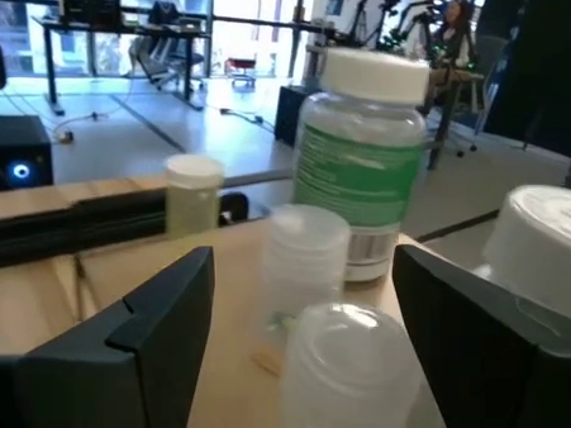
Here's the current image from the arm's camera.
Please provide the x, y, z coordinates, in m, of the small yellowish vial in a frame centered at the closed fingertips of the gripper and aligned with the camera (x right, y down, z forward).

-0.047, -0.021, 0.071

